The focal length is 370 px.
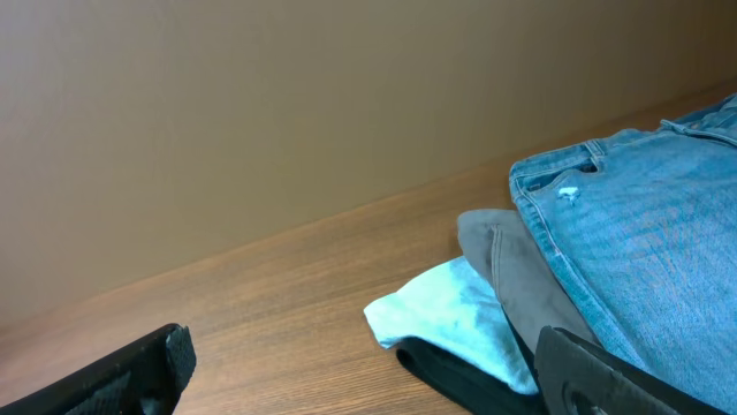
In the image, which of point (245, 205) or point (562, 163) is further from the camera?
point (245, 205)

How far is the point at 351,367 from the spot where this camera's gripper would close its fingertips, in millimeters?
269

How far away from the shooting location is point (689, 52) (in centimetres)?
52.8

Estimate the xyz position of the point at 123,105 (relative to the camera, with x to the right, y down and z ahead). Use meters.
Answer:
(-0.369, -0.154, 0.567)

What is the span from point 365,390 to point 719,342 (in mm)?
239

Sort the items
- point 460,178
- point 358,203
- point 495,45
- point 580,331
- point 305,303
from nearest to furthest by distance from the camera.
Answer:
point 580,331 → point 305,303 → point 495,45 → point 460,178 → point 358,203

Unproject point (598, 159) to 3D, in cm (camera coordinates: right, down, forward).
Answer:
(26.3, -5.3, 41.9)

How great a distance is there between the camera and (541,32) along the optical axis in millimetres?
517

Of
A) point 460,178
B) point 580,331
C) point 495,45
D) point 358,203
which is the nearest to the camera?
point 580,331

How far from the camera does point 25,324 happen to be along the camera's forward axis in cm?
74.7

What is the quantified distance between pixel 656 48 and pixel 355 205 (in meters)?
0.501

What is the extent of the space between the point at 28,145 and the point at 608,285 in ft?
2.657

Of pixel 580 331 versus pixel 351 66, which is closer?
pixel 580 331

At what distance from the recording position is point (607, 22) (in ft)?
1.675

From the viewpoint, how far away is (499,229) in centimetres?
37.6

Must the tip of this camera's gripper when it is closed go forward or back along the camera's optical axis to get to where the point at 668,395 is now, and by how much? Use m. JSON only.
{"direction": "back", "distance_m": 0.035}

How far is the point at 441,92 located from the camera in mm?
557

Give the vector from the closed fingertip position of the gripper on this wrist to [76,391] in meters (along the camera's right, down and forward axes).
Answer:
(-0.046, -0.005, -0.035)

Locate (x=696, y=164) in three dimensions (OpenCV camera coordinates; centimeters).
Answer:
(30.3, -3.8, 33.8)

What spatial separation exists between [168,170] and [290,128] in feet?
0.725

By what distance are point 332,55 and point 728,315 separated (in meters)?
0.495

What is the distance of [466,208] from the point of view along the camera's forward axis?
0.505m

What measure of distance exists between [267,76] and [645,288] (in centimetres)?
50.8

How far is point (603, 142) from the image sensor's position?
0.444m

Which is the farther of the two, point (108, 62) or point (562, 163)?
point (108, 62)

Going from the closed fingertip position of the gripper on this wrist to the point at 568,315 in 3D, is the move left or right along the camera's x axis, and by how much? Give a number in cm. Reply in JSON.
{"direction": "right", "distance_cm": 13.8}

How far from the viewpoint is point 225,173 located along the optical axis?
619 millimetres
